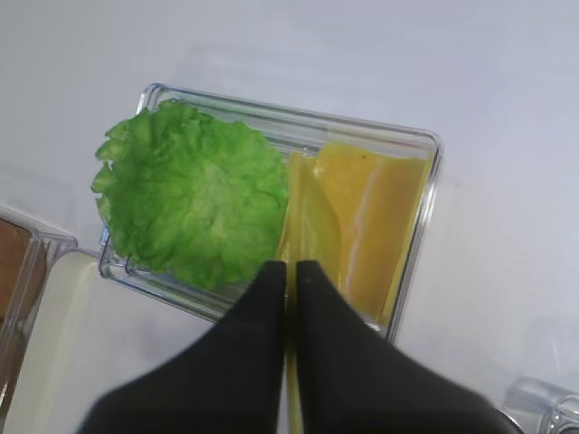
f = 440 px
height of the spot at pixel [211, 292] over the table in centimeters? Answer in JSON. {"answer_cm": 2.8}
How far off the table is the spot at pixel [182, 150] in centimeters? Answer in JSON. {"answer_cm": 4.5}
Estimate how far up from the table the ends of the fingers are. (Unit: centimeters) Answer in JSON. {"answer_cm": 18.4}
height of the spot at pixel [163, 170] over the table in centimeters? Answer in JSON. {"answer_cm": 5.3}
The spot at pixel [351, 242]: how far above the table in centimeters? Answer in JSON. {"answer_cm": 4.2}
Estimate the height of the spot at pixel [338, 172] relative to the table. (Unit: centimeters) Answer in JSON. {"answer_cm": 3.7}
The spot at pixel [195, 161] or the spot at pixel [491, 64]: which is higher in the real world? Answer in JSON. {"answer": "spot at pixel [195, 161]"}
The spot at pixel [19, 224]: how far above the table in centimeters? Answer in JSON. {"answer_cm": 1.7}
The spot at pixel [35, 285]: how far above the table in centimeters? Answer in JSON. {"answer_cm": 1.7}
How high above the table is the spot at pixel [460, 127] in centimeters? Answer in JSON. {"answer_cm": 0.0}
